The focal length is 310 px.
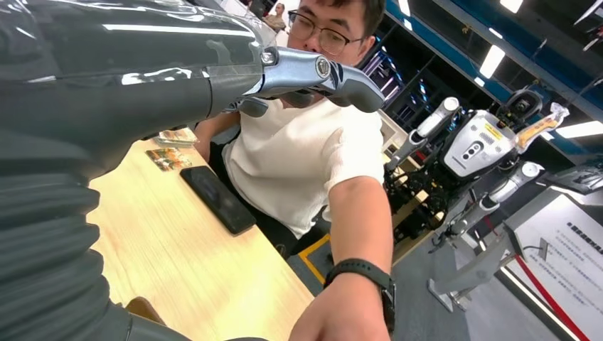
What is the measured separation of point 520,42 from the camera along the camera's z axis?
10.655 feet

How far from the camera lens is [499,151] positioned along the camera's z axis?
1.64 meters

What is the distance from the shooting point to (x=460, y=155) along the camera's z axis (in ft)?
5.64

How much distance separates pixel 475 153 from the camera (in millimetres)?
1691
